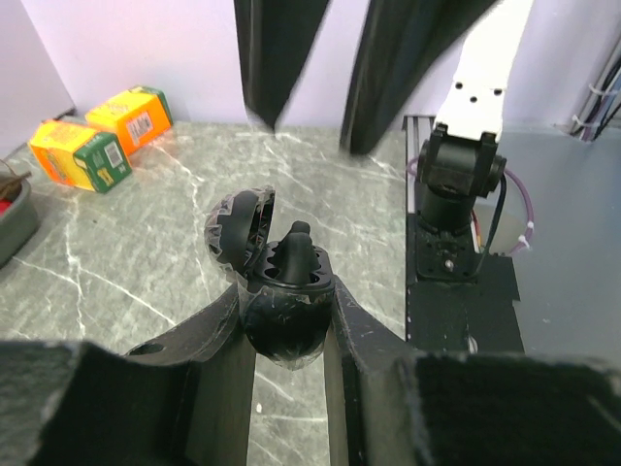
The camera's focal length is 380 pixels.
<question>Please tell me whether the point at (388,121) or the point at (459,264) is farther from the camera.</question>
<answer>point at (459,264)</answer>
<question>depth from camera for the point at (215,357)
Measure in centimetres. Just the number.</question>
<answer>7.5</answer>
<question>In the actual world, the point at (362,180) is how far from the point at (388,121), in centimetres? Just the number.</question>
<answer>51.2</answer>
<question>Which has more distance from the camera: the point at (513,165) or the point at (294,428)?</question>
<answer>point at (513,165)</answer>
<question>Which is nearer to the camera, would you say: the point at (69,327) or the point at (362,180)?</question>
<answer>point at (69,327)</answer>
